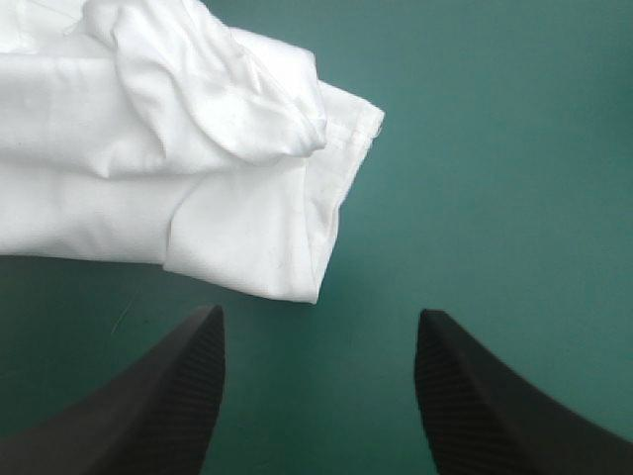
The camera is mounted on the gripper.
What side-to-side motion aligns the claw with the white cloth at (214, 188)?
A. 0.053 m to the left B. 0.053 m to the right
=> A.
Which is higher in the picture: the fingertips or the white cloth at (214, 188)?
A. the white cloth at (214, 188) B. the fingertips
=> A.
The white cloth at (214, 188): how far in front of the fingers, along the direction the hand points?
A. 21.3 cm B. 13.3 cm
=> B.
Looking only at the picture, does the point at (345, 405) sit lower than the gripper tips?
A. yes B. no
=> A.
